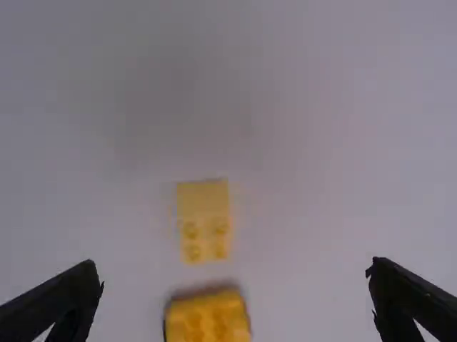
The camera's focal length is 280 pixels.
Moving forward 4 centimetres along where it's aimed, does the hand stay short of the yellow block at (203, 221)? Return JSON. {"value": true}
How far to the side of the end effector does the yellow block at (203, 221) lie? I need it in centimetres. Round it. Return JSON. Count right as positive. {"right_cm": -2}
